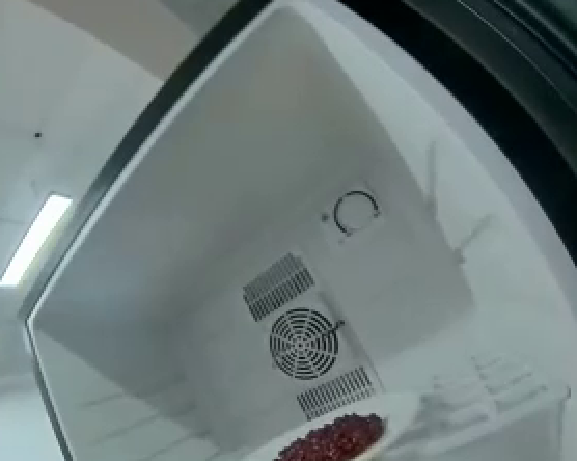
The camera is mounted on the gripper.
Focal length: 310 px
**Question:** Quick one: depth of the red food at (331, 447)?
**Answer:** The camera is 176mm from the red food at (331, 447).

